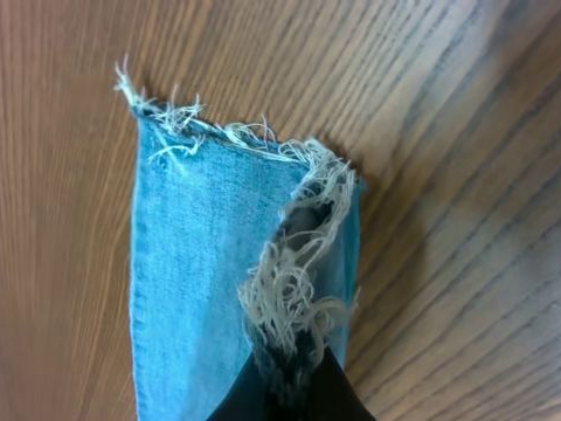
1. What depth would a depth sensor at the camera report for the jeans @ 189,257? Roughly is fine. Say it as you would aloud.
two hundred twenty millimetres
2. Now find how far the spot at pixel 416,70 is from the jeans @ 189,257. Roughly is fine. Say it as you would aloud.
one hundred fifty-four millimetres
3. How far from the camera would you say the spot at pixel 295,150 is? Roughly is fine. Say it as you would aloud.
one hundred sixty-three millimetres
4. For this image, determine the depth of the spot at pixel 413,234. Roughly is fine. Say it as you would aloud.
one hundred fifty-two millimetres
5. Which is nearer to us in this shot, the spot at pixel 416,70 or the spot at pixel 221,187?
the spot at pixel 416,70
